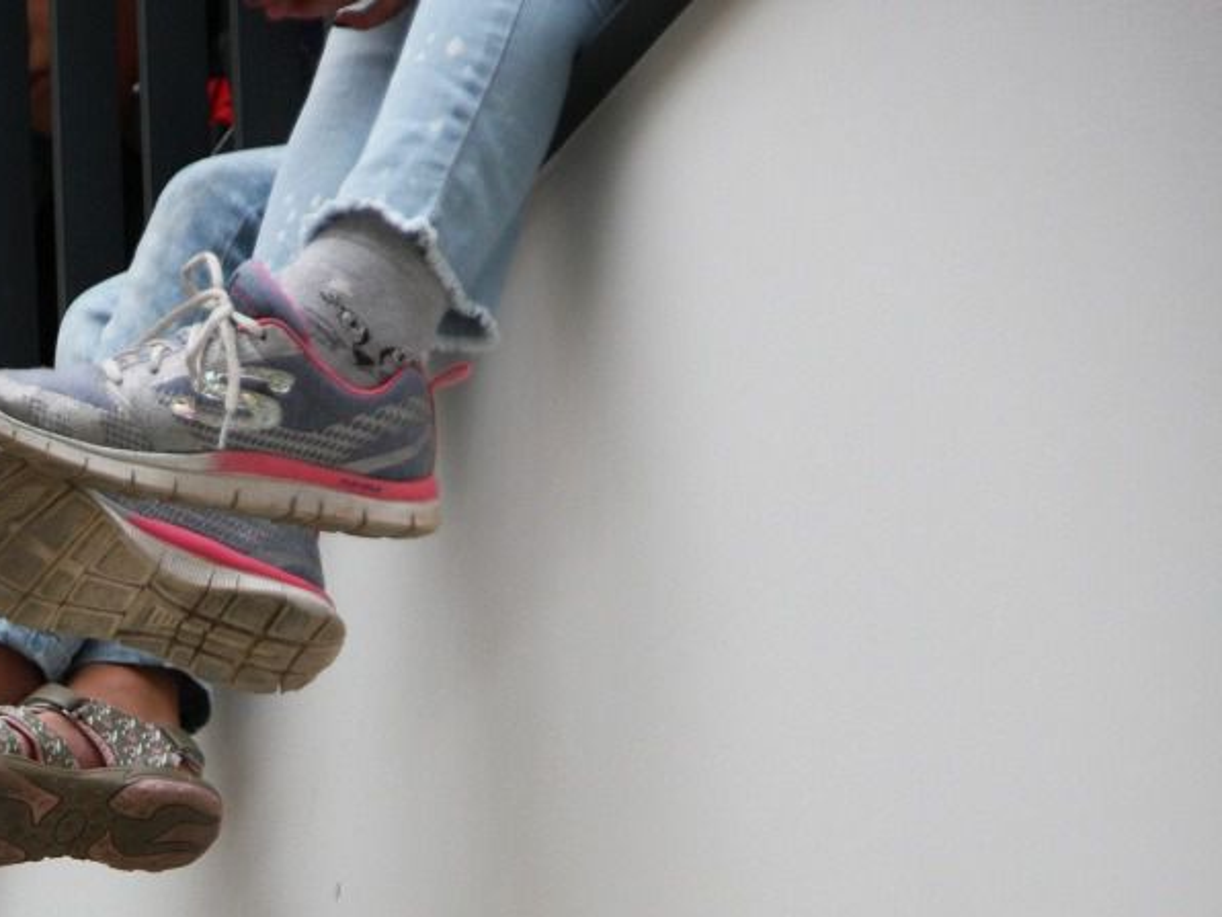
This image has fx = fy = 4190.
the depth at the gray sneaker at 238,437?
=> Approximately 1.88 m.
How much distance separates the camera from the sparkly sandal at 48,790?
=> Approximately 1.92 m.
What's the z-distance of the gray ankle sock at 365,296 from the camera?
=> Approximately 1.92 m.
